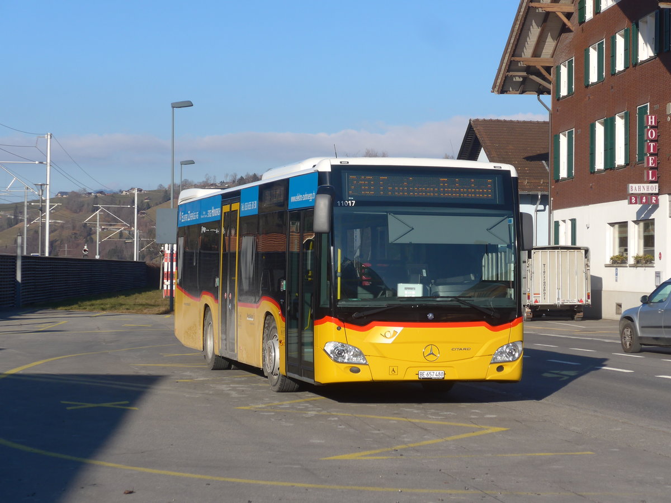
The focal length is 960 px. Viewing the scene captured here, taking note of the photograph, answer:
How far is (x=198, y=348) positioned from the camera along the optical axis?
1672 centimetres

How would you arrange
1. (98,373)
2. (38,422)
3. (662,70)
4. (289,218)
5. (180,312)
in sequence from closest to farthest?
(38,422) < (289,218) < (98,373) < (180,312) < (662,70)

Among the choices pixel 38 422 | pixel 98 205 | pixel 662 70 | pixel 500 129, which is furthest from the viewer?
pixel 98 205

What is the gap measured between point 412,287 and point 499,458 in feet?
9.50

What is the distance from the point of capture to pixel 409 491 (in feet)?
22.4

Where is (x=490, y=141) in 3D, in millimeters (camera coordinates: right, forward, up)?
(8871, 54844, 6304)

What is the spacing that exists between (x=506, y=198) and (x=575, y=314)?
26781mm

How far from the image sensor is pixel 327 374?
10586 millimetres

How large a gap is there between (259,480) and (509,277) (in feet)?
15.5

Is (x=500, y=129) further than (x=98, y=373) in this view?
Yes

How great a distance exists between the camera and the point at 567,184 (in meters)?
42.1

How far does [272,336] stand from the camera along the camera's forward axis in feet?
41.3

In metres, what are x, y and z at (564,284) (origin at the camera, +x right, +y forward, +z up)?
(8.52, 35.56, -1.24)

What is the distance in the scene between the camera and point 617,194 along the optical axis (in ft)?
121

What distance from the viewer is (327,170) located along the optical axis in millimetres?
10945

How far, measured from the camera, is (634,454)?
8391 millimetres

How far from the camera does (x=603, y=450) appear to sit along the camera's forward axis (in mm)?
8570

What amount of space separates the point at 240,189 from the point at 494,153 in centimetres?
4058

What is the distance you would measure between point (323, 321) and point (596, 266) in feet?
99.1

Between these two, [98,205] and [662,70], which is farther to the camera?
[98,205]

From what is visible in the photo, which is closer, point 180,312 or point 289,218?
point 289,218

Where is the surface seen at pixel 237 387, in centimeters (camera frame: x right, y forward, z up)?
(-138, 1344, -191)

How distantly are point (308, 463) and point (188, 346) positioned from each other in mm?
9579
